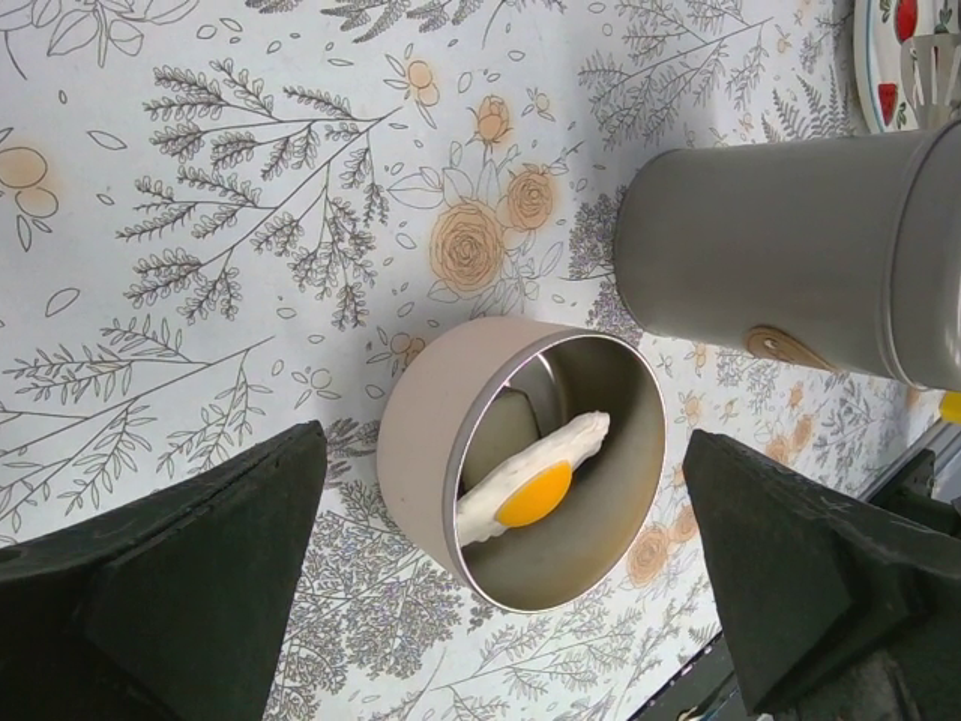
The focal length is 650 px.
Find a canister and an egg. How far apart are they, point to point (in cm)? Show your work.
Canister: at (838, 254), depth: about 24.7 cm
Egg: at (515, 496), depth: about 25.9 cm
Offset in the image plane: about 15.7 cm
Depth offset = 25.9 - 24.7 = 1.2 cm
Distance = sqrt(offset in the image plane^2 + depth offset^2) = sqrt(15.7^2 + 1.2^2) = 15.7 cm
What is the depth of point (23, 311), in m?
0.189
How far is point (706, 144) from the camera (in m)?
0.371
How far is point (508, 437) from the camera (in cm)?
29.1
